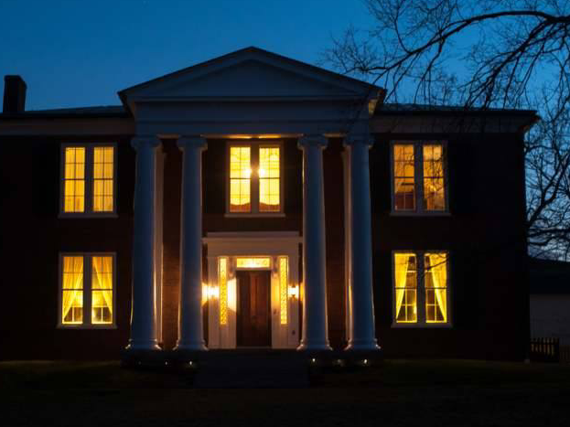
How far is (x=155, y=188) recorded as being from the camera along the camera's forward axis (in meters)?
26.8

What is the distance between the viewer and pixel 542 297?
56874mm

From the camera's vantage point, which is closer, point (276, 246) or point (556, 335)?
point (276, 246)

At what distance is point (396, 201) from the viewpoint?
2823cm

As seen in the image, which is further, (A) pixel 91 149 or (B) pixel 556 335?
(B) pixel 556 335

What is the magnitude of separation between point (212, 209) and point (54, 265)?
5.12 metres

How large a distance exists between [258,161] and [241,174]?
67 centimetres

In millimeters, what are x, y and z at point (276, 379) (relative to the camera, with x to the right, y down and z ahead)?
(-205, 4106, 22785)

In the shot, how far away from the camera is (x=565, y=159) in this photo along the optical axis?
11.8 meters

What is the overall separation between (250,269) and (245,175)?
290cm

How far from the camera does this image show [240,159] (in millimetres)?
28210

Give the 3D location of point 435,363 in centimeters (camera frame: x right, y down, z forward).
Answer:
(408, 406, 2514)

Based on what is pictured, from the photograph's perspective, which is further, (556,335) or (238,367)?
(556,335)

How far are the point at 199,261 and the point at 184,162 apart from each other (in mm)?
2889

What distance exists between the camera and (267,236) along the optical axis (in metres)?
27.8

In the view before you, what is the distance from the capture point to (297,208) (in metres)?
28.0

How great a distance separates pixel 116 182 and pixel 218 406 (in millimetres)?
11772

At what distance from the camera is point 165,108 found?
26.1 meters

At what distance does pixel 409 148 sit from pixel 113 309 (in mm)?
10223

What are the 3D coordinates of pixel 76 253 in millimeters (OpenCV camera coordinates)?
(-6371, 1231, 27943)

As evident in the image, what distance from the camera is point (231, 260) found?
28.0 m
